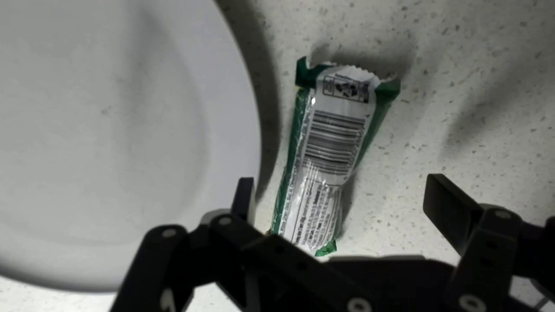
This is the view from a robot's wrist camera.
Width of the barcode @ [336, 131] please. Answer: 2.6 cm.
